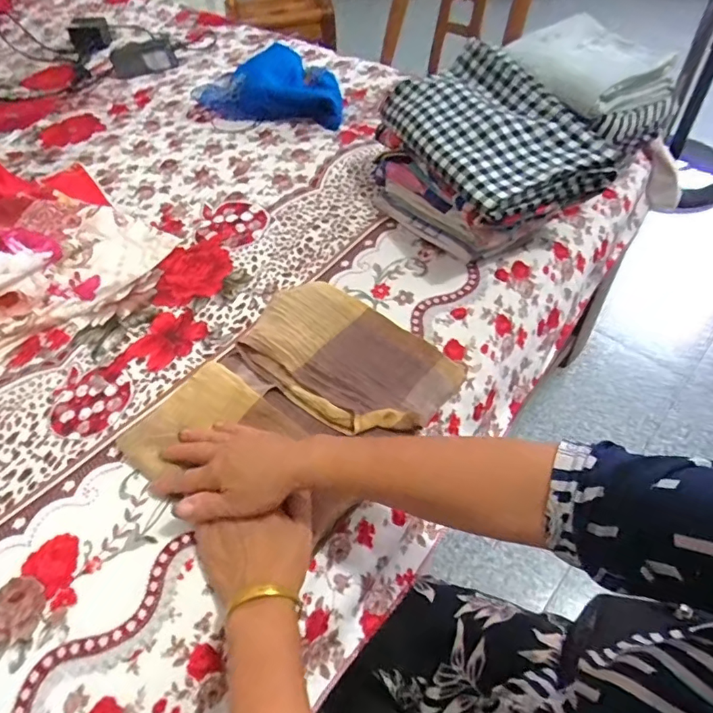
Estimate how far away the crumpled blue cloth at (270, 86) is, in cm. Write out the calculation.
Edges: (199, 92), (343, 106)
Actual size ≈ 27.2 cm
Apparent size = √((343 − 199)² + (106 − 92)²) = 145 px
Focal length ≈ 510 px
Depth = focal length × actual size / apparent size = 510 × 27.2 / 145 = 95.7 cm
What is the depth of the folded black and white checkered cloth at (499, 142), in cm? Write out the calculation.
Edges: (381, 109), (618, 169)
Actual size ≈ 29.7 cm
Apparent size = √((618 − 381)² + (169 − 109)²) = 244 px
Depth = focal length × actual size / apparent size = 510 × 29.7 / 244 = 62.1 cm
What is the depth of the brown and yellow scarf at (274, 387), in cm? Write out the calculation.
Edges: (115, 442), (465, 376)
Actual size ≈ 35.4 cm
Apparent size = √((465 − 115)² + (442 − 376)²) = 356 px
Depth = focal length × actual size / apparent size = 510 × 35.4 / 356 = 50.7 cm
